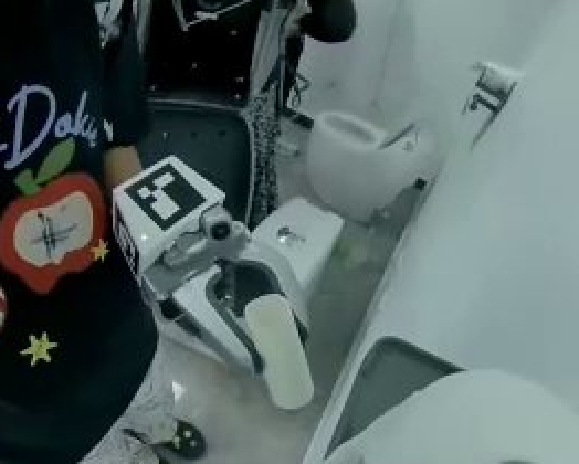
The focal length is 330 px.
<question>How far away from the viewer does pixel (160, 217) sit? Roughly is fine.</question>
<answer>293 mm</answer>
<question>hey which is further back, pixel (478, 38) or pixel (575, 239)</question>
<answer>pixel (478, 38)</answer>
<question>How far from pixel (460, 332) is pixel (478, 38)? Roughly is fine.</question>
<answer>1789 mm</answer>
<question>What depth does the camera see pixel (460, 332) at? Roughly is fine.</question>
<answer>318 mm</answer>
<question>nearer the camera? pixel (558, 299) or pixel (447, 122)</question>
<answer>pixel (558, 299)</answer>
<question>Does pixel (383, 60) fall at a range of less than 4000 mm from the camera?</question>
<answer>yep</answer>
